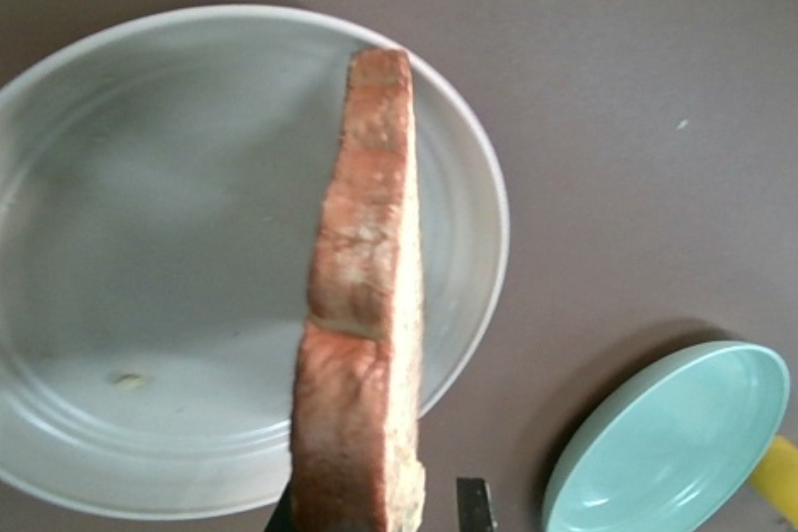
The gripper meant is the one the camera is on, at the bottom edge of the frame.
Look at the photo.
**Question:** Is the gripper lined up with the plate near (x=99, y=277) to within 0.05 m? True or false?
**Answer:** false

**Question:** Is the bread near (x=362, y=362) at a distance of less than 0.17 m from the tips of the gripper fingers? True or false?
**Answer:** true

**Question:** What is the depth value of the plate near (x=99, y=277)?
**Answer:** about 0.222 m

